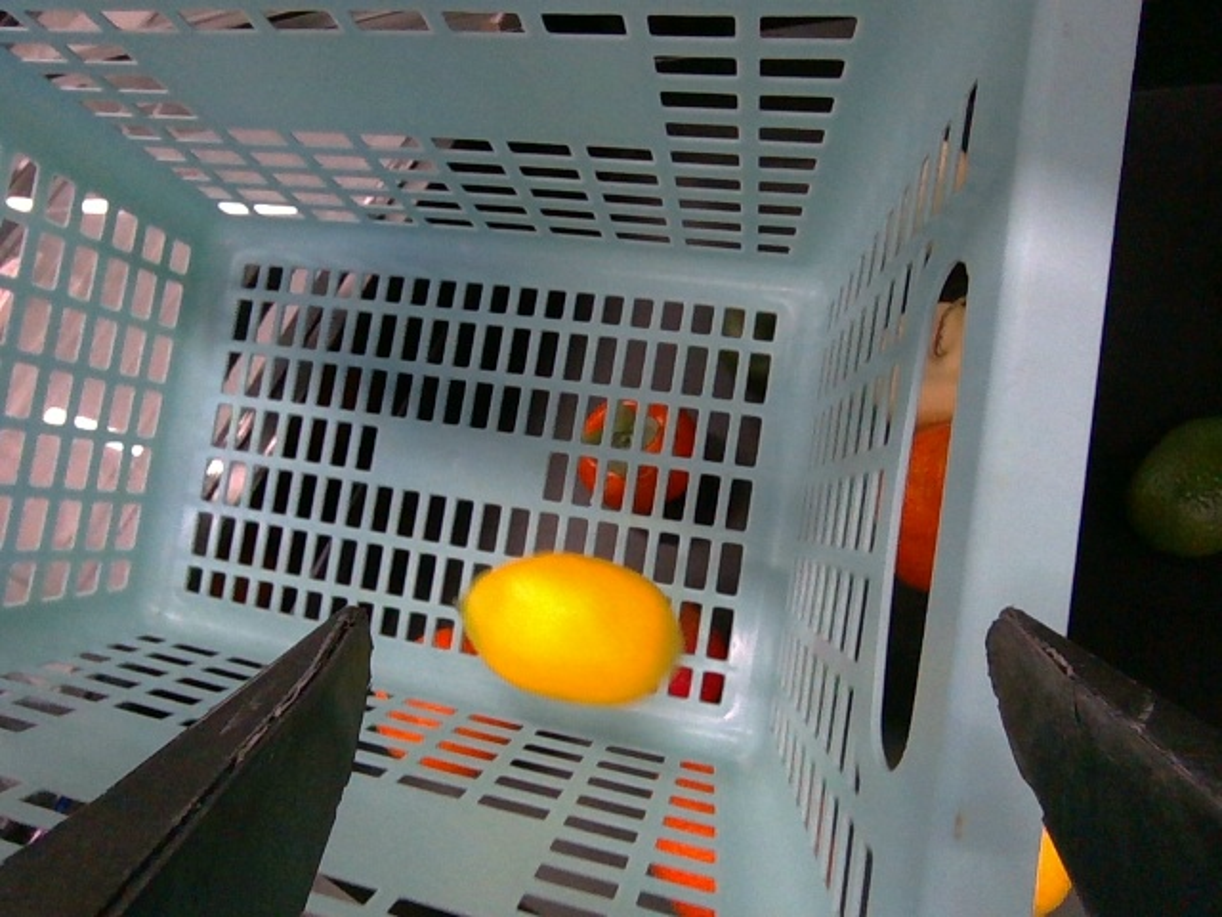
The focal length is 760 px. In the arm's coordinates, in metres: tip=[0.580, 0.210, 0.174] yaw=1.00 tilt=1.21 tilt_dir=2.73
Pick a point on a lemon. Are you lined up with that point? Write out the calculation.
Lemon: pixel (575, 629)
Where the gripper would land if lowered vertically: (831, 841)
Offset right in the picture ~ -0.083 m
Offset up in the picture ~ 0.082 m
Picture right, in the arm's axes = (cos(yaw), sin(yaw)) = (cos(1.00), sin(1.00)) = (0.540, 0.841)
Picture up, in the arm's axes = (-sin(yaw), cos(yaw)) = (-0.841, 0.540)
Move = offset right * picture right + offset up * picture up = -0.083 * (0.540, 0.841) + 0.082 * (-0.841, 0.540) = (-0.114, -0.026) m
Target = tip + move = (0.580, 0.210) + (-0.114, -0.026) = (0.466, 0.184) m
Distance to move = sqrt((-0.114)**2 + (-0.026)**2) = 0.117 m
Lined up (within 0.02 m)? 0.117 >= 0.02, so no
